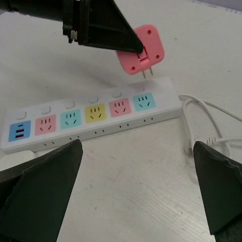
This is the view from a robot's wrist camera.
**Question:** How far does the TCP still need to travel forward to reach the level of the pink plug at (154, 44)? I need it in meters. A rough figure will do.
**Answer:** 0.18m

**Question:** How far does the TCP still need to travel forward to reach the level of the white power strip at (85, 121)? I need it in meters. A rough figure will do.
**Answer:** 0.13m

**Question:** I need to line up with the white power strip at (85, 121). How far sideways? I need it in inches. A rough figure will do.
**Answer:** Left by 4in

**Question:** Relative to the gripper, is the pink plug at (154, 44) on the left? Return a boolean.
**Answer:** False

